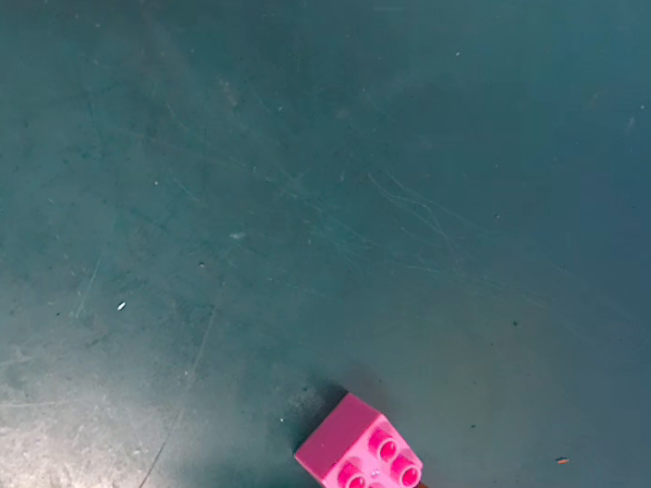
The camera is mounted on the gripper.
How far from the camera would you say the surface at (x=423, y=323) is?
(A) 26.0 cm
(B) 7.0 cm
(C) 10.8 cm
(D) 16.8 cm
A
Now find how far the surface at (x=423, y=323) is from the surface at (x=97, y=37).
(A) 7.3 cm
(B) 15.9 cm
B
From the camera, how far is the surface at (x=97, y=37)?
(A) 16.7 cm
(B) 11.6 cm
A
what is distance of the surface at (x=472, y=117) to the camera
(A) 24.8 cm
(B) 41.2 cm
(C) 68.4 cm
A
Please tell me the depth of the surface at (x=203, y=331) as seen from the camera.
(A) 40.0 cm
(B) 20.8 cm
B
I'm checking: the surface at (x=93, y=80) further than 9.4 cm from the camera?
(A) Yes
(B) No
A
